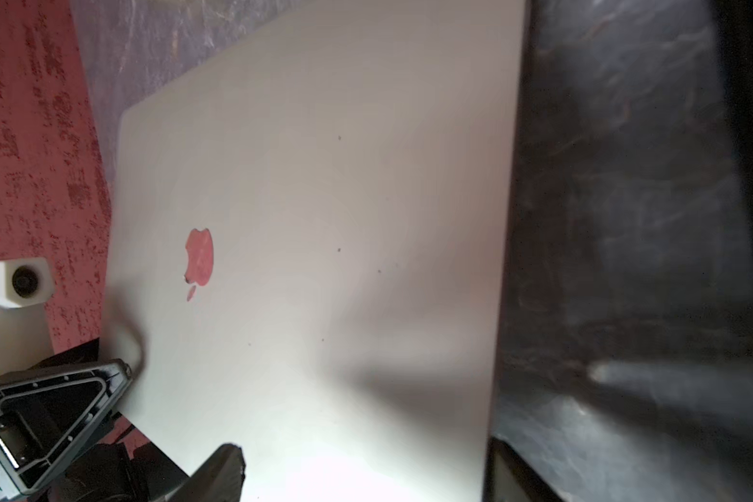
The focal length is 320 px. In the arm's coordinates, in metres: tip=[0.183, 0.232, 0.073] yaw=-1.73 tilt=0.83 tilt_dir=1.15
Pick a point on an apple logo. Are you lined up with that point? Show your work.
Apple logo: pixel (200, 250)
Going straight down, the gripper lands at: (395, 433)
Offset right in the picture: about -0.128 m
Offset up in the picture: about 0.040 m
Picture right, in the arm's axes = (cos(yaw), sin(yaw)) = (cos(-1.73), sin(-1.73)) = (-0.159, -0.987)
Picture up, in the arm's axes = (-sin(yaw), cos(yaw)) = (0.987, -0.159)
Move = offset right * picture right + offset up * picture up = -0.128 * (-0.159, -0.987) + 0.040 * (0.987, -0.159) = (0.060, 0.120) m
Goal = tip + move = (0.183, 0.232) + (0.060, 0.120) = (0.243, 0.352) m
Distance to move = sqrt(0.060^2 + 0.120^2) = 0.134 m
Lined up (within 0.02 m)? 0.134 >= 0.02, so no
